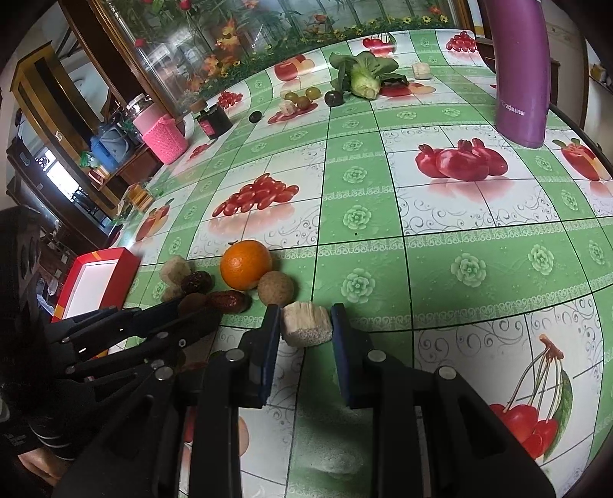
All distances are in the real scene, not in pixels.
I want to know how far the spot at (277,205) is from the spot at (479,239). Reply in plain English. The spot at (277,205) and the spot at (479,239) sit about 6.3 inches from each other.
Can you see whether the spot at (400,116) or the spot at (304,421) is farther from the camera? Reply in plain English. Between the spot at (400,116) and the spot at (304,421), the one lying at greater depth is the spot at (400,116).
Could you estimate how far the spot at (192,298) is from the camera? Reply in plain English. Judging by eye, the spot at (192,298) is 6.0 inches from the camera.
